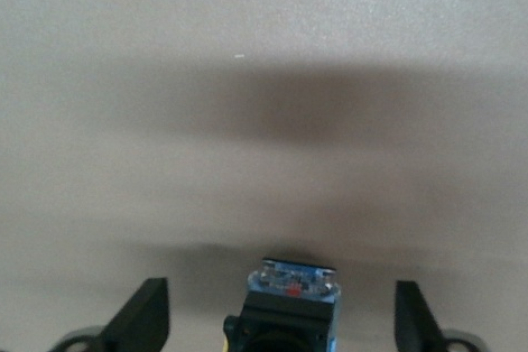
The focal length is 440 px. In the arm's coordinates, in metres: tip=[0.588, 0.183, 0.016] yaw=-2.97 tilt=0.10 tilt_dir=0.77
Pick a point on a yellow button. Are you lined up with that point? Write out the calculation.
Yellow button: pixel (285, 339)
Going straight down, the gripper lands at: (285, 296)
Error right in the picture ≈ 0.003 m
Error up in the picture ≈ -0.001 m
Picture right, in the arm's axes = (cos(yaw), sin(yaw)) = (cos(-2.97), sin(-2.97)) = (-0.985, -0.171)
Picture up, in the arm's axes = (-sin(yaw), cos(yaw)) = (0.171, -0.985)
Move = error right · picture right + error up · picture up = 0.003 · (-0.985, -0.171) + (-0.001) · (0.171, -0.985) = (-0.003, 0.000) m
Target = tip + move = (0.588, 0.183) + (-0.003, 0.000) = (0.585, 0.183) m
Length of the move = √((-0.003)² + 0.000²) = 0.003 m
Lined up (within 0.02 m)? 0.003 < 0.02, so yes
